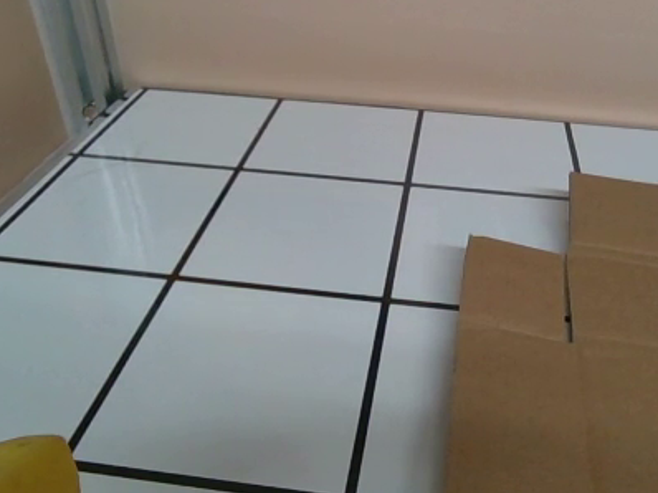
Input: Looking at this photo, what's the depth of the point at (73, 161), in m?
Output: 0.402
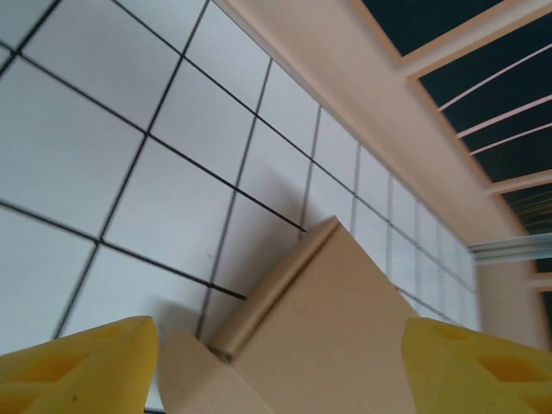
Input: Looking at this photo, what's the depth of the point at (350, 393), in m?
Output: 0.296
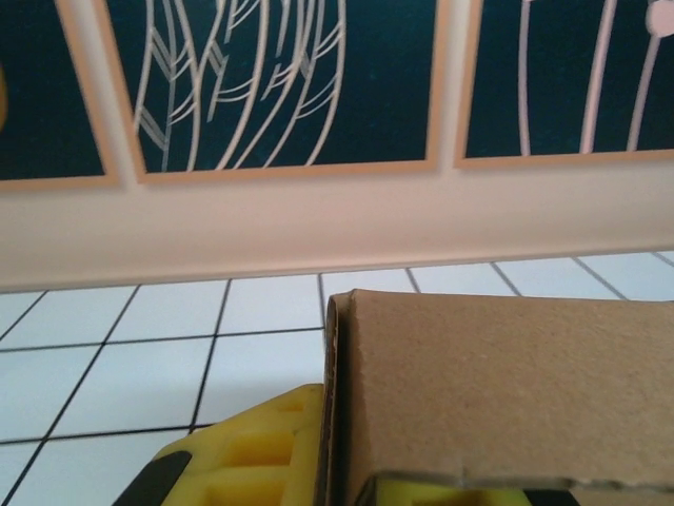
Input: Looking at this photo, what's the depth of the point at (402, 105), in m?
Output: 0.435
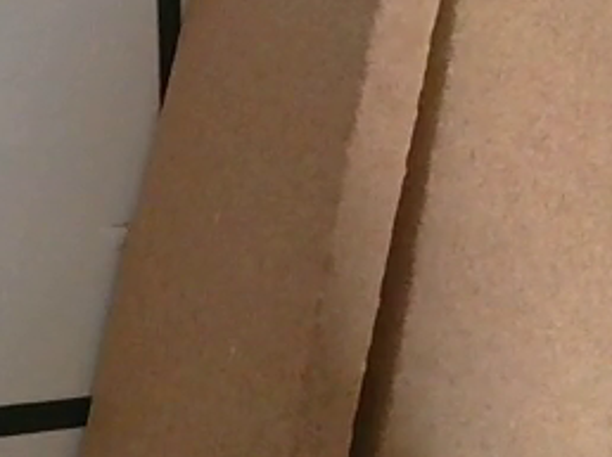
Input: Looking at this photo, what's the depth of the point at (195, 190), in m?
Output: 0.114
